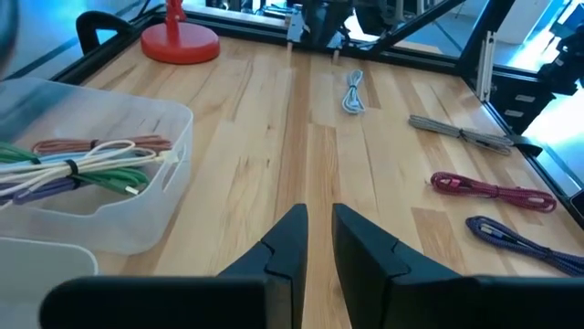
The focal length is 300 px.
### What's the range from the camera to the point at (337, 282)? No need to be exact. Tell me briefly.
About 28 cm.

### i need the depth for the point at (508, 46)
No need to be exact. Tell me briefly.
It's roughly 355 cm from the lens.

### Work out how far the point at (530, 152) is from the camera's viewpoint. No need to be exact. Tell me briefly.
It's roughly 50 cm from the lens.

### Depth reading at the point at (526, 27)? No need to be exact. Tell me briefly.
Depth: 355 cm.

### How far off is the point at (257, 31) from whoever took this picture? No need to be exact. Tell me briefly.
Roughly 68 cm.

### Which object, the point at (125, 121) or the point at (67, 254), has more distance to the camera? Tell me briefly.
The farther one is the point at (125, 121).

